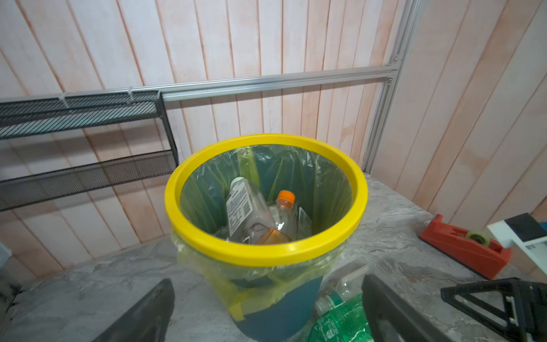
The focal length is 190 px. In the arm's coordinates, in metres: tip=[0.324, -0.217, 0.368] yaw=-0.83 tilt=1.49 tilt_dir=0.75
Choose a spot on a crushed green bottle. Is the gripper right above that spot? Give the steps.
Crushed green bottle: pixel (342, 325)
Where the gripper would land: below the image
Gap right in the image ~ 0.121 m
Gap up in the image ~ 0.101 m
Image right, in the arm's axes = (cos(yaw), sin(yaw)) = (cos(-0.83), sin(-0.83)) = (0.675, -0.738)
Image up, in the arm's axes = (-sin(yaw), cos(yaw)) = (0.738, 0.675)
Move = gap right * image right + gap up * image up = 0.121 * (0.675, -0.738) + 0.101 * (0.738, 0.675) = (0.156, -0.021) m
New position = tip + move = (0.324, -0.217) + (0.156, -0.021) = (0.480, -0.238) m
Length of the move = sqrt(0.156**2 + (-0.021)**2) = 0.157 m
Lined up (within 0.02 m)? 0.157 >= 0.02, so no
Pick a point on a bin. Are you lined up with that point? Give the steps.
Bin: pixel (265, 280)
Where the gripper would land: below the image
Gap right in the image ~ -0.005 m
Gap up in the image ~ 0.057 m
Image right, in the arm's axes = (cos(yaw), sin(yaw)) = (cos(-0.83), sin(-0.83)) = (0.675, -0.738)
Image up, in the arm's axes = (-sin(yaw), cos(yaw)) = (0.738, 0.675)
Move = gap right * image right + gap up * image up = -0.005 * (0.675, -0.738) + 0.057 * (0.738, 0.675) = (0.039, 0.042) m
New position = tip + move = (0.324, -0.217) + (0.039, 0.042) = (0.363, -0.175) m
Length of the move = sqrt(0.039**2 + 0.042**2) = 0.057 m
Lined up (within 0.02 m)? 0.057 >= 0.02, so no
